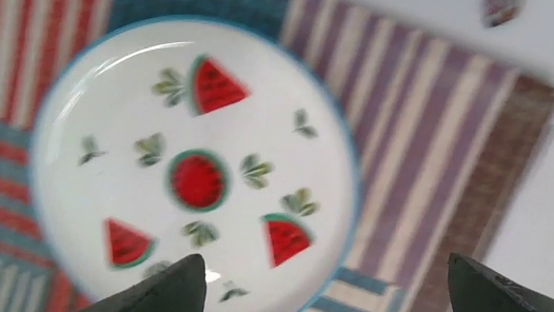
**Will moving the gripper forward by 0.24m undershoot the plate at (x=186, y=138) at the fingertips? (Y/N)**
N.

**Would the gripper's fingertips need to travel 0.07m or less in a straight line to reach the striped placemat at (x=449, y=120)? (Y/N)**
N.

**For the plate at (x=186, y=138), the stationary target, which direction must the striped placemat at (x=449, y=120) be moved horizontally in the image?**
left

